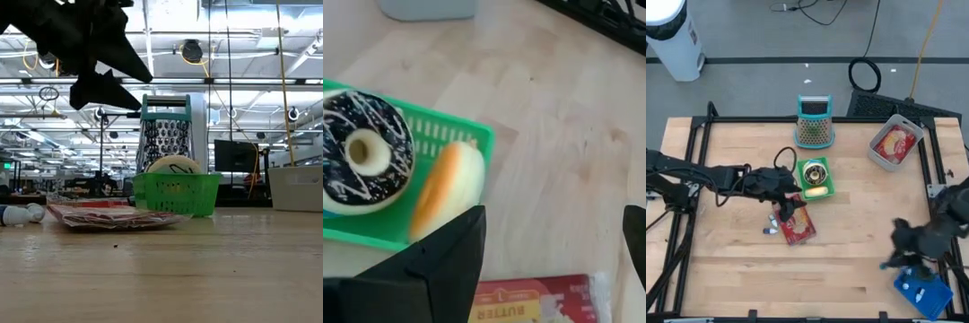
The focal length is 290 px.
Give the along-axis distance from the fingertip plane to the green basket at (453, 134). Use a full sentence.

The forward offset of the green basket at (453, 134) from the gripper's fingertips along the approach axis is 143 mm.

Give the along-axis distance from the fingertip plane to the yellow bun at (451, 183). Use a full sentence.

The forward offset of the yellow bun at (451, 183) from the gripper's fingertips along the approach axis is 70 mm.

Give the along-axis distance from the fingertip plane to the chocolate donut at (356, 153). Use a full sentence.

The forward offset of the chocolate donut at (356, 153) from the gripper's fingertips along the approach axis is 81 mm.

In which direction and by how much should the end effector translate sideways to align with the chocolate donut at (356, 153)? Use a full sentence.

The horizontal offset in the image from the tool tip to the chocolate donut at (356, 153) is 120 mm left.

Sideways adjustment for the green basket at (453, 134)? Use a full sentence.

The side-to-side move that centers the gripper on the green basket at (453, 134) is 73 mm left.

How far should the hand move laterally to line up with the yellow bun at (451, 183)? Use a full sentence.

The left/right displacement of the yellow bun at (451, 183) relative to the tool tip is 58 mm left.

